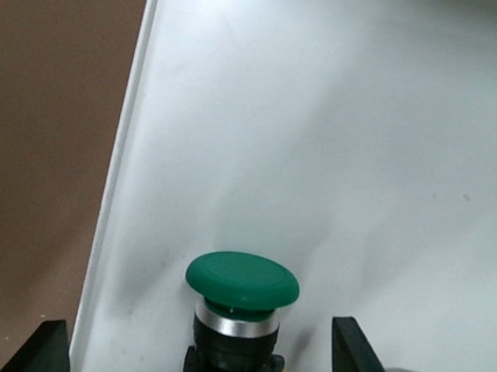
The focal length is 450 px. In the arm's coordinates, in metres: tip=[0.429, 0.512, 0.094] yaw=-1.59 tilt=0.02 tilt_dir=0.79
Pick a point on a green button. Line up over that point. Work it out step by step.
Green button: at (242, 286)
Going straight down, the gripper lands at: (200, 328)
Offset right in the image ≈ 0.016 m
Offset up in the image ≈ 0.021 m
Image right, in the arm's axes = (cos(yaw), sin(yaw)) = (cos(-1.59), sin(-1.59)) = (-0.019, -1.000)
Image up, in the arm's axes = (-sin(yaw), cos(yaw)) = (1.000, -0.019)
Move = offset right × image right + offset up × image up = 0.016 × (-0.019, -1.000) + 0.021 × (1.000, -0.019) = (0.021, -0.016) m
New position = tip + move = (0.429, 0.512) + (0.021, -0.016) = (0.450, 0.496) m
Length of the move = √(0.021² + (-0.016)²) = 0.026 m
Already lined up (within 0.02 m)? 0.026 ≥ 0.02, so no
